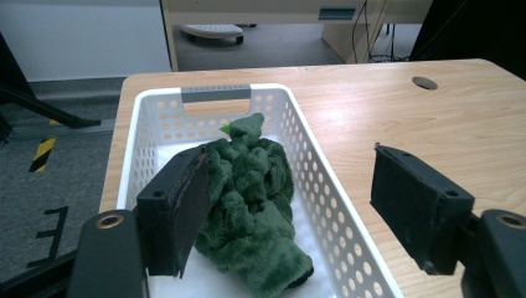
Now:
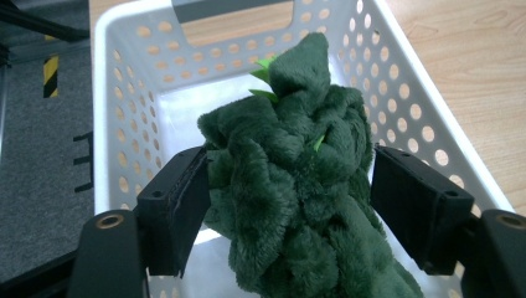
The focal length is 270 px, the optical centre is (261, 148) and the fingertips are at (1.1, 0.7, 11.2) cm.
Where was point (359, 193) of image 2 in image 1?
[280, 207]
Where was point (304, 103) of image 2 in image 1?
[244, 140]
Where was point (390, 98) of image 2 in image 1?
[304, 162]
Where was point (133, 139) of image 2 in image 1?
[141, 170]
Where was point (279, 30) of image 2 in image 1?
[242, 114]
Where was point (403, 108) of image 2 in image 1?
[310, 166]
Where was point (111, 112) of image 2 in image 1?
[134, 146]
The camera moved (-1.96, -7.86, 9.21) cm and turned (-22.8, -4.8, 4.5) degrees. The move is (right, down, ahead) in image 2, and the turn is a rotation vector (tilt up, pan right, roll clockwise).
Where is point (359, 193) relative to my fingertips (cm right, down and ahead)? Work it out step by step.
Same point in image 1: (280, 207)
Lens distortion: small
Corrected for the turn = (280, 207) rotated by (22.8, 4.8, -4.5) degrees = (303, 96)
Parallax in y = 96 - 193 = -97 px
Pixels from centre = 96 - 148 = -52 px
Depth = (focal length * move down - pixels from centre * move ahead) / parallax = (270 * (-7.86) - (-52) * 9.21) / (-97) = (-2122.2 - (-478.92)) / (-97) = -1643.28 / (-97) = 16.9 cm
Right of the camera = (x - centre x) * depth / focal length = (359 - 261) * 16.9 / 270 = 6.1 cm
Down from the camera = (y - centre y) * depth / focal length = (193 - 148) * 16.9 / 270 = 2.8 cm
Offset = (right, down, depth) - fingertips = (6.1, 2.8, 16.9) - (1.1, 0.7, 11.2) = (5.0, 2.1, 5.7) cm
Would closing now pinch that exact spot? no
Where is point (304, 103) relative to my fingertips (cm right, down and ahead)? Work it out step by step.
Same point in image 1: (244, 140)
Lens distortion: small
Corrected for the turn = (244, 140) rotated by (22.8, 4.8, -4.5) degrees = (261, 26)
Parallax in y = 26 - 103 = -77 px
Pixels from centre = 26 - 148 = -122 px
Depth = (focal length * move down - pixels from centre * move ahead) / parallax = (270 * (-7.86) - (-122) * 9.21) / (-77) = (-2122.2 - (-1123.62)) / (-77) = -998.58 / (-77) = 13.0 cm
Right of the camera = (x - centre x) * depth / focal length = (304 - 261) * 13.0 / 270 = 2.1 cm
Down from the camera = (y - centre y) * depth / focal length = (103 - 148) * 13.0 / 270 = -2.2 cm
Offset = (right, down, depth) - fingertips = (2.1, -2.2, 13.0) - (1.1, 0.7, 11.2) = (1.0, -2.9, 1.8) cm
Would closing now pinch that exact spot? no
